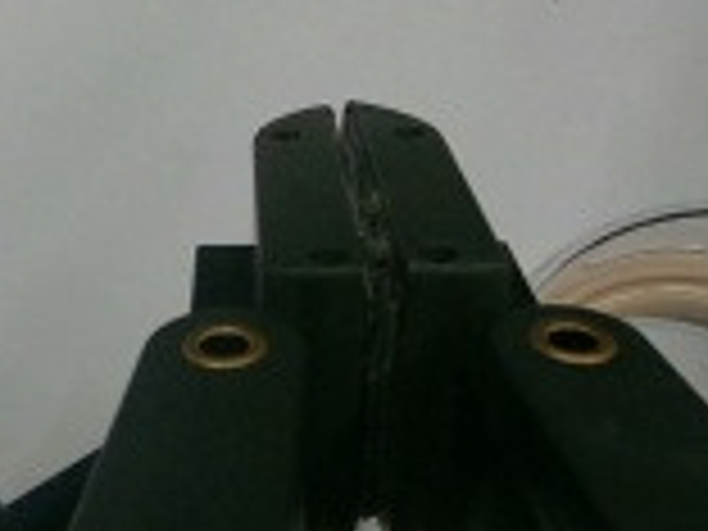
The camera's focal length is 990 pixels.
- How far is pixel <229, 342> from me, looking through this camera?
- approx. 7.8 cm
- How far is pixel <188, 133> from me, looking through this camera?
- approx. 24.4 cm
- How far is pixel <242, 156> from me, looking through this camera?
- approx. 24.5 cm
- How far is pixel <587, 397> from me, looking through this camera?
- approx. 7.3 cm
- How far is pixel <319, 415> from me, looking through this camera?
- approx. 8.6 cm
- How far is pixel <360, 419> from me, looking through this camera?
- approx. 8.8 cm
